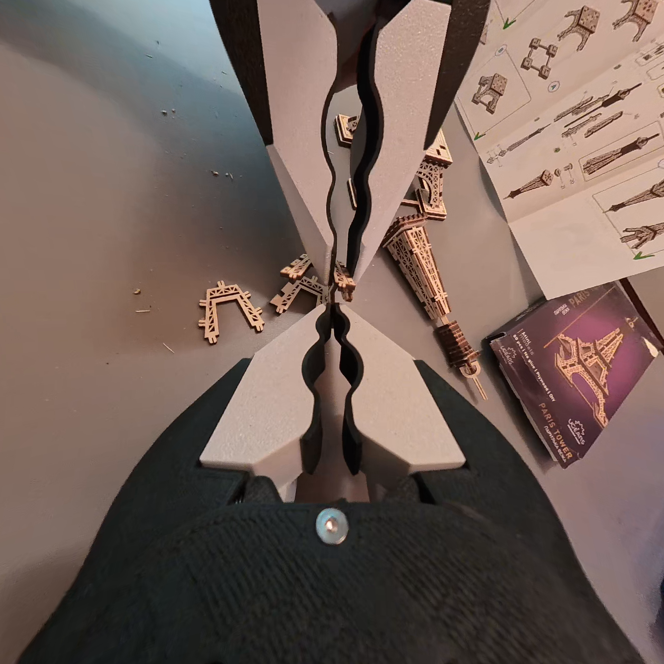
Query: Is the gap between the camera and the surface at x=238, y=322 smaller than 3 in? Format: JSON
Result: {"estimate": false}
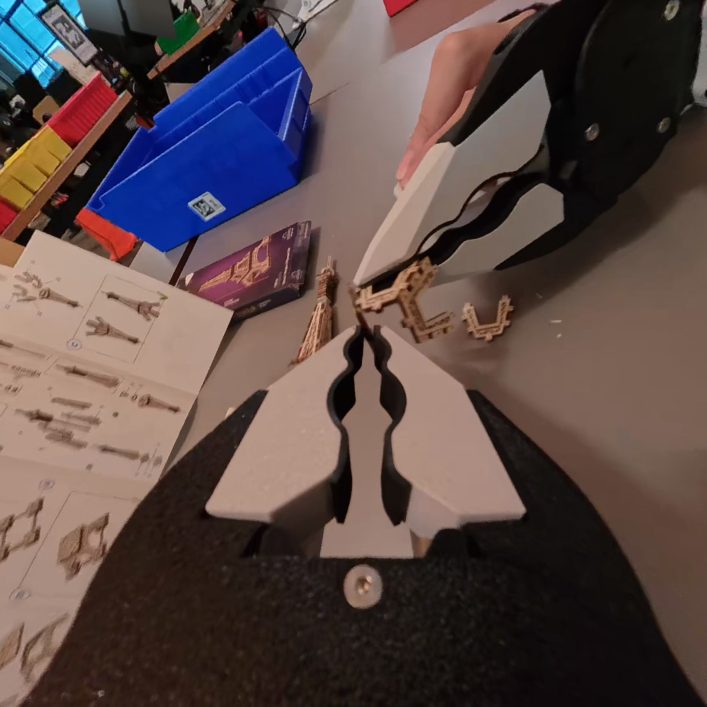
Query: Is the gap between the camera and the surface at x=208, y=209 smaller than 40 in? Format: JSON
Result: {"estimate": true}
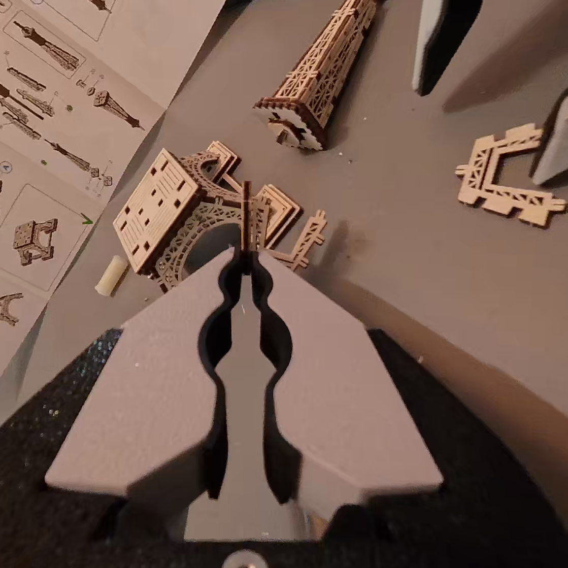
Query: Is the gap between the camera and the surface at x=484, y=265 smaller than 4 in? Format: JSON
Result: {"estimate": false}
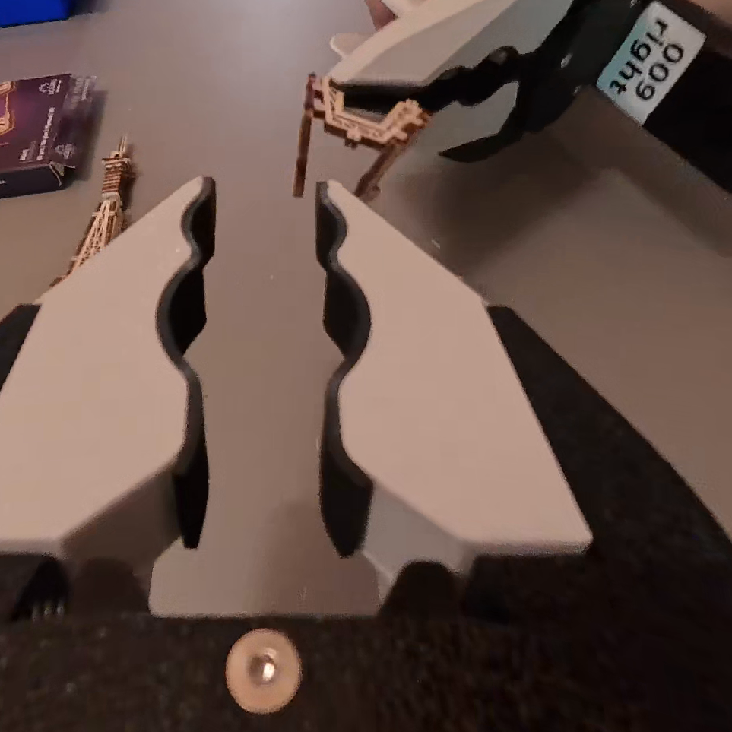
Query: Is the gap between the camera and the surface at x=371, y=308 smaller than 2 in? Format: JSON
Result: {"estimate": false}
